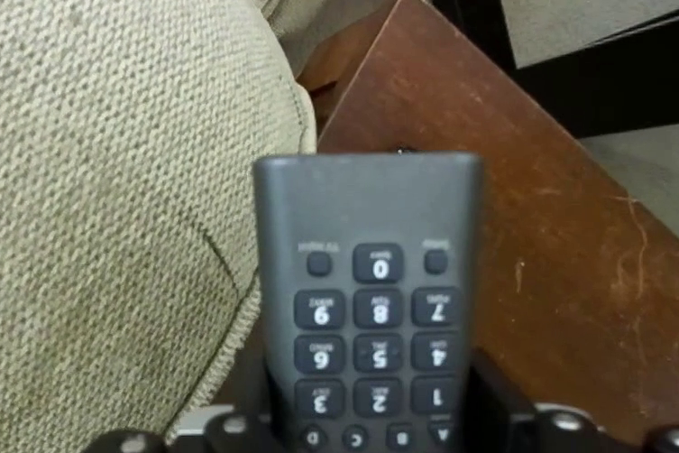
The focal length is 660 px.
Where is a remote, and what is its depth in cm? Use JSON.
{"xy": [365, 217], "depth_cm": 13.6}
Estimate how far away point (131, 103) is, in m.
0.208
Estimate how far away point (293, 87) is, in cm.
29.0
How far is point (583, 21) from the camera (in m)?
1.224
